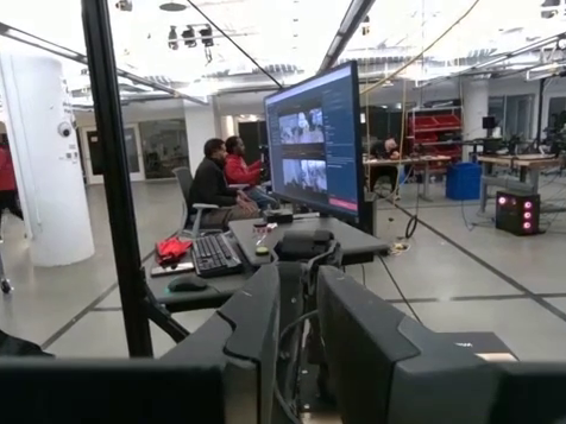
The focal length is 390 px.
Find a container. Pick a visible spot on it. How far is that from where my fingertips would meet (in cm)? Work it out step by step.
Where the fingertips would meet: pixel (299, 281), depth: about 10.9 cm
Container: pixel (464, 172), depth: about 612.1 cm
Forward = object depth - fingertip depth = 612.1 - 10.9 = 601.2 cm
Right of the fingertips: about 321.1 cm
Down from the fingertips: about -69.8 cm
Straight-line distance = sqrt(forward^2 + right^2 + down^2) = sqrt(601.2^2 + 321.1^2 + (-69.8)^2) = 685.1 cm
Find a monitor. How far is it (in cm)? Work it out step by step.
Location: (313, 108)
Edges: (310, 78), (317, 210)
Span in pixels = sqrt((317 - 310)^2 + (210 - 78)^2) = 132 px
True span: about 41.6 cm
Depth = focal length * true span / span in pixels = 390 * 41.6 / 132 = 122.9 cm
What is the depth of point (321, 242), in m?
0.52
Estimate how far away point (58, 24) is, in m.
3.54
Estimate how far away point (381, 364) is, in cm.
6.3
